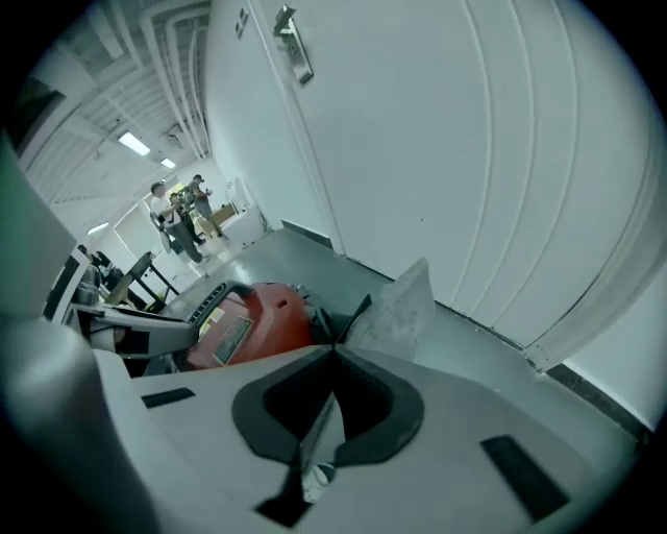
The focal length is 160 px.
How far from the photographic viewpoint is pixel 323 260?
963 millimetres

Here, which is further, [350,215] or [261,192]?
[261,192]

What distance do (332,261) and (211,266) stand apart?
261.3 centimetres

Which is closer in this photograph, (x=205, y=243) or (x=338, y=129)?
(x=338, y=129)

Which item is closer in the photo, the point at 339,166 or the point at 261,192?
the point at 339,166

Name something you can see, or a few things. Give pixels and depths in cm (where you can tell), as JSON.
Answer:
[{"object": "bag", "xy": [401, 304]}, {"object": "vacuum", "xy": [262, 318], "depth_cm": 15.9}]

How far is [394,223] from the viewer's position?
0.49m

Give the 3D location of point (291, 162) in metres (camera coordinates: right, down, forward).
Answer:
(-0.222, -0.567, 0.749)

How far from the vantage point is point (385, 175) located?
1.312 feet

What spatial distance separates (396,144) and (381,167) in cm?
8.1

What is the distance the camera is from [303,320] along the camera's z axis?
0.17 meters

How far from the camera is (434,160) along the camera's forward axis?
27.3cm

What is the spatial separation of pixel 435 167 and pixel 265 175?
1.34m

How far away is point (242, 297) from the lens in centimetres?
19.9

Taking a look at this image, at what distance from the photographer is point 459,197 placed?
28.0 centimetres

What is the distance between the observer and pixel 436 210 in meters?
0.35

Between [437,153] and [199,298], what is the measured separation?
1.80 meters

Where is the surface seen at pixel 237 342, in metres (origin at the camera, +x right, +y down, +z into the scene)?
(-0.101, 0.080, 0.143)
